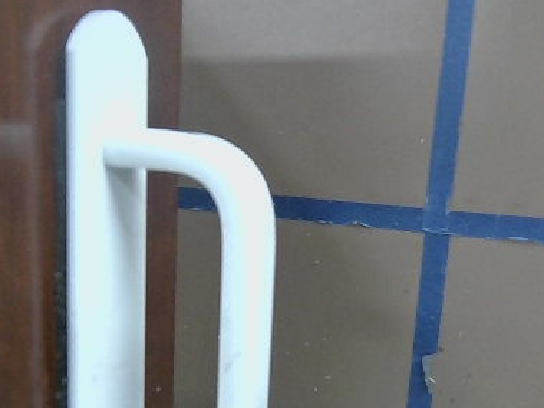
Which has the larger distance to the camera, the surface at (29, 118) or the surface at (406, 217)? The surface at (406, 217)
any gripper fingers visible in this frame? No, none visible.
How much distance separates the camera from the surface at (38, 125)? Roughly 5.4 in
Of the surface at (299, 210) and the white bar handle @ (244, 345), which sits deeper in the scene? The surface at (299, 210)
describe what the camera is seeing A white handle mounted on a reddish-brown wood-look frame, with a brownish-grey surface crossed by blue strips beside it.
